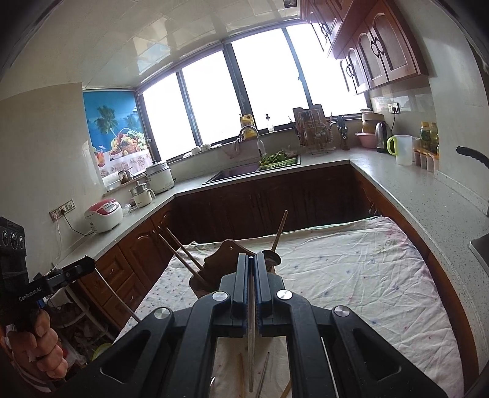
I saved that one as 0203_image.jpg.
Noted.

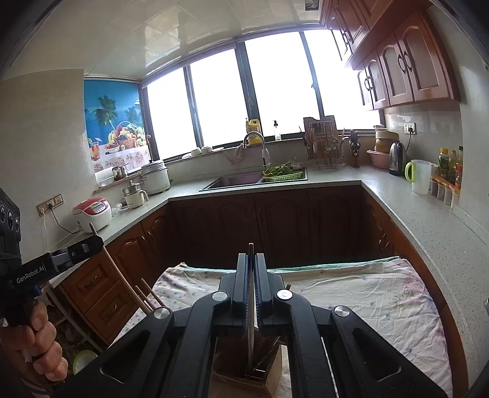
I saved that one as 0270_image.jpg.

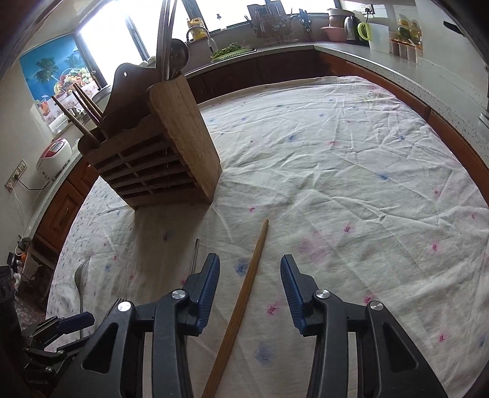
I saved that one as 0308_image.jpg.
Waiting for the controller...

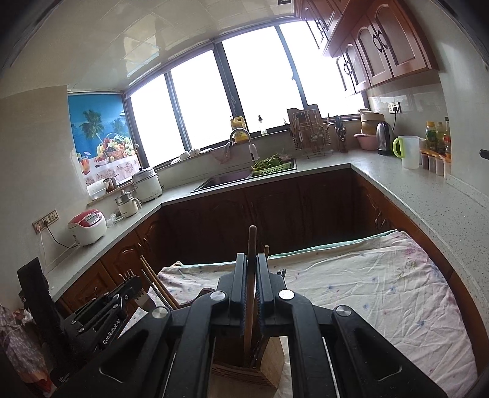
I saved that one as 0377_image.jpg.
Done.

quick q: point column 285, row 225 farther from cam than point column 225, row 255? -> No.
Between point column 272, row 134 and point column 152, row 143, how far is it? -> 1.51 metres.
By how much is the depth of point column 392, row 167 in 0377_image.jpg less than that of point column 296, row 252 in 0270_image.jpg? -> 0.59 metres.
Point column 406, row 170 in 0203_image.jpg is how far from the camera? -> 0.69 metres.
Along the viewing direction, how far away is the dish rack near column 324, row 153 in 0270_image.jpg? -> 1.36 metres.
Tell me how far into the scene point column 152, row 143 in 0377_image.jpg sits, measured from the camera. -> 2.04 metres.
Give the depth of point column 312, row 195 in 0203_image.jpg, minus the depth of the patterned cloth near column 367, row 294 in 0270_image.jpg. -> 0.92 metres.
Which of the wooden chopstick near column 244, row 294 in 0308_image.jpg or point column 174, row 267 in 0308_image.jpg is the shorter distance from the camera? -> The wooden chopstick near column 244, row 294 in 0308_image.jpg.
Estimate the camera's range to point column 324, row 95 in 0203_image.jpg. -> 1.55 metres.
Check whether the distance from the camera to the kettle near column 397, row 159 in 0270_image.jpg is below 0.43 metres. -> No.
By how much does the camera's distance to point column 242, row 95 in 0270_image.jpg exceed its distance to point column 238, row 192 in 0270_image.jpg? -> 0.42 metres.
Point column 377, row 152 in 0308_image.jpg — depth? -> 0.19 metres.
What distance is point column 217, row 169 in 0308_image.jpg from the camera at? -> 0.23 metres.
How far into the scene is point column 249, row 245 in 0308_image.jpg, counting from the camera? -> 0.16 metres.
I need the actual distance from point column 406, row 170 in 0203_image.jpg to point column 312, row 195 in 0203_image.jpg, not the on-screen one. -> 0.70 metres.
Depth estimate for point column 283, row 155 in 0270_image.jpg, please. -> 1.59 metres.
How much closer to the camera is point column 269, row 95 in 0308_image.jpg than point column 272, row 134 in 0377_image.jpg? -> 1.19 metres.
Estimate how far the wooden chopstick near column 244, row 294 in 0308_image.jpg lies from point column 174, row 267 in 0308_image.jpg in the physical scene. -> 0.08 metres.
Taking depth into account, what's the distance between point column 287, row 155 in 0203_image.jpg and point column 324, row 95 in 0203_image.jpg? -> 0.88 metres.
